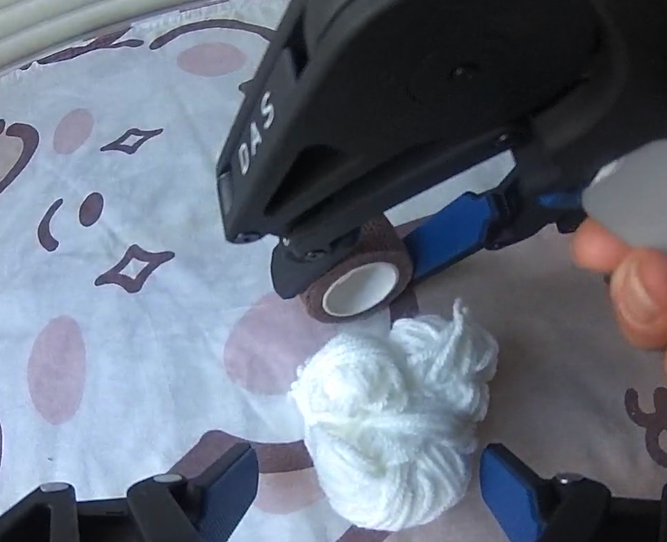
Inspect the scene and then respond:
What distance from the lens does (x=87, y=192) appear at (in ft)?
0.847

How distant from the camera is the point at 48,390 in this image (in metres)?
0.187

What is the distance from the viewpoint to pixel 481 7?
0.192 ft

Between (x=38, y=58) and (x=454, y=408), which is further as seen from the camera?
(x=38, y=58)

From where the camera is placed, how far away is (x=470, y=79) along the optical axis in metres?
0.072

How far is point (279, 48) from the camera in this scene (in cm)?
7.8

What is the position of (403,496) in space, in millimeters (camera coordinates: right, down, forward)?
(19, 63, 134)

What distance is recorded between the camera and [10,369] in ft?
0.632

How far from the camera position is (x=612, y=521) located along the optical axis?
0.258 ft

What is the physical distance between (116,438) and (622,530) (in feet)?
0.554

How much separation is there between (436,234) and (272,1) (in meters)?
0.305

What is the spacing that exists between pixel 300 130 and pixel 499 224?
0.098 metres

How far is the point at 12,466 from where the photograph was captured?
0.167 m

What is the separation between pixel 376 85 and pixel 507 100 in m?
0.022

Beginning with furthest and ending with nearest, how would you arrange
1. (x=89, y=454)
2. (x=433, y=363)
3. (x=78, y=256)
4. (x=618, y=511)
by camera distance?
(x=78, y=256) > (x=89, y=454) > (x=433, y=363) > (x=618, y=511)

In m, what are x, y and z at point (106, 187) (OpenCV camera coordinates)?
(-0.123, -0.048, 0.260)

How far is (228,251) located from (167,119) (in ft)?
0.393

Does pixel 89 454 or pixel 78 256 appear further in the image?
pixel 78 256

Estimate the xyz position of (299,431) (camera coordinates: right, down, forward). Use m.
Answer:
(-0.012, 0.057, 0.179)

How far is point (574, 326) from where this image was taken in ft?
0.676

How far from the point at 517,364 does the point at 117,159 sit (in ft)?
0.774

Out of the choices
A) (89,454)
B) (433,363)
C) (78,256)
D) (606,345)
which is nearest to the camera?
(433,363)

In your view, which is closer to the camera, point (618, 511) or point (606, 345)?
point (618, 511)
